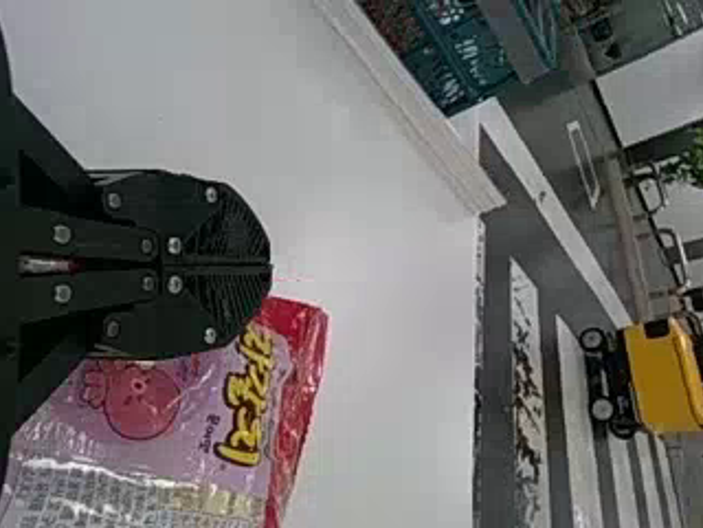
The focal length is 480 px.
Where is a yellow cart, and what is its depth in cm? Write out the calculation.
Location: (642, 366)
Edge pixels: (638, 324), (652, 431)
Apparent size = √((652 - 638)² + (431 - 324)²) = 108 px
Real size ≈ 73.2 cm
Depth = focal length × real size / apparent size = 480 × 73.2 / 108 = 325.3 cm
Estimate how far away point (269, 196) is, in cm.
33.2
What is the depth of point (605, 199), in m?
6.863
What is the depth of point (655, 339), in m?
3.343
